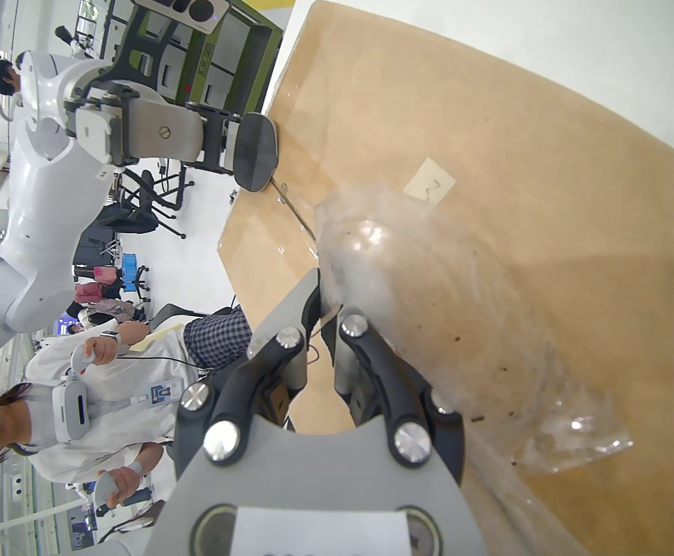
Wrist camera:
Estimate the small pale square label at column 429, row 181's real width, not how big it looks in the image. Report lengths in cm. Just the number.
1.8
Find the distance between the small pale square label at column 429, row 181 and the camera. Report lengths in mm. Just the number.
118
